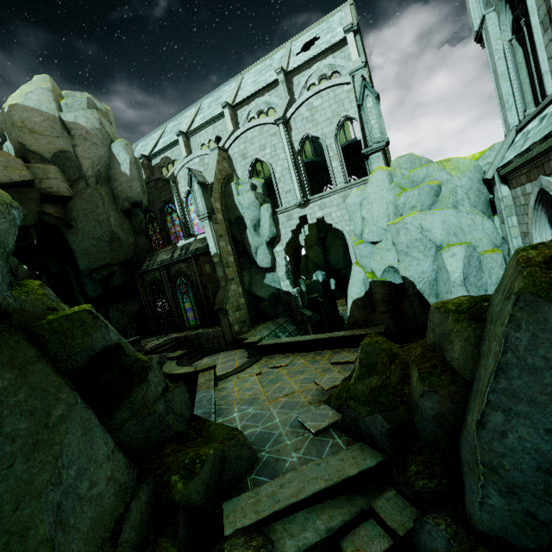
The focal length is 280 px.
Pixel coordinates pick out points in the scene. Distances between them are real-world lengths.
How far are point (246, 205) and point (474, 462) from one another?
2020 centimetres

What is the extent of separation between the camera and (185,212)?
26.2 m

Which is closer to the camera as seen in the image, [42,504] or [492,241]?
[42,504]

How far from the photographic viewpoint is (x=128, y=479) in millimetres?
5383

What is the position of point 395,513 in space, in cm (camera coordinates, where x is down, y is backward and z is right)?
(442, -513, 222)

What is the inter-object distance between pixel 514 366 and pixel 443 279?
26.8ft

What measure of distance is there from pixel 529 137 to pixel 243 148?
1894 cm

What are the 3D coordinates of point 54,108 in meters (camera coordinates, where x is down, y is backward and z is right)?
(-13.68, -22.50, -18.04)

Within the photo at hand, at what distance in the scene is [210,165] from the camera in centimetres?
2212

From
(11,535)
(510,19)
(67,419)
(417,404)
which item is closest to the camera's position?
(11,535)

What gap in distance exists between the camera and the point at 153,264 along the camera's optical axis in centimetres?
2398

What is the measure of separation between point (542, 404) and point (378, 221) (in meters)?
11.3

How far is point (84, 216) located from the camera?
71.1 ft

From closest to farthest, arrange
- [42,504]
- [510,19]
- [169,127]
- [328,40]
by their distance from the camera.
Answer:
[42,504] < [510,19] < [328,40] < [169,127]

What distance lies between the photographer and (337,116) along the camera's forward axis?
19.3m

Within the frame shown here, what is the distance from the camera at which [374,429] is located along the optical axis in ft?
20.5

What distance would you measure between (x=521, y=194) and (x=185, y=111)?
3580 centimetres

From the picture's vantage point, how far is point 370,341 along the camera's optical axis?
296 inches

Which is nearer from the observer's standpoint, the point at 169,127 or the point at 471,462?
the point at 471,462

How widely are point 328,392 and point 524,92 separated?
40.3 ft

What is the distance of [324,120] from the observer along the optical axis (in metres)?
19.7

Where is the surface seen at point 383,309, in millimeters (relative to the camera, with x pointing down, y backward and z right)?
(1654, -13750, 5350)
